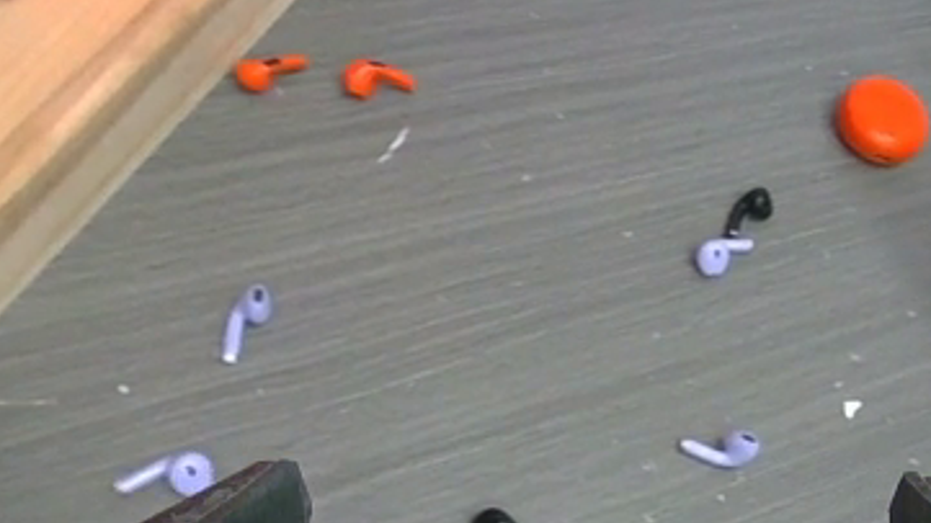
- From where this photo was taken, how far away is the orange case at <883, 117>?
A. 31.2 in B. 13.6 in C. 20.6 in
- C
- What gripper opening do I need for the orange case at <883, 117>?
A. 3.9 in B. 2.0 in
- B
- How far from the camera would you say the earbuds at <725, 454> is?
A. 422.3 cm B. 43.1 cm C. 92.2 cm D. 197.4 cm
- B
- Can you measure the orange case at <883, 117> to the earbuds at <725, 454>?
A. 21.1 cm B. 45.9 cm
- A
